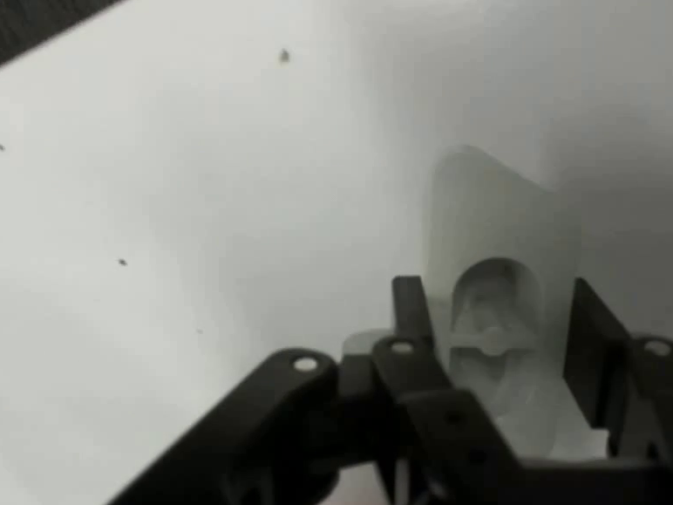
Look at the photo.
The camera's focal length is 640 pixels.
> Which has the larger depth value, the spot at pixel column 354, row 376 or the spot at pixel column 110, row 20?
The spot at pixel column 110, row 20.
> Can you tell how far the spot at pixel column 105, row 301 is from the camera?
7.7 in.
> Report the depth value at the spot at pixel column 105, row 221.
7.4 in.
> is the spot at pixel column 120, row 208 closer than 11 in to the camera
Yep.
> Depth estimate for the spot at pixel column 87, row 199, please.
7.4 in.
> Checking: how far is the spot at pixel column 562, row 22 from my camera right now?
6.4 in.
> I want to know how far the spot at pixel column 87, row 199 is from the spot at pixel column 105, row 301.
1.2 in.
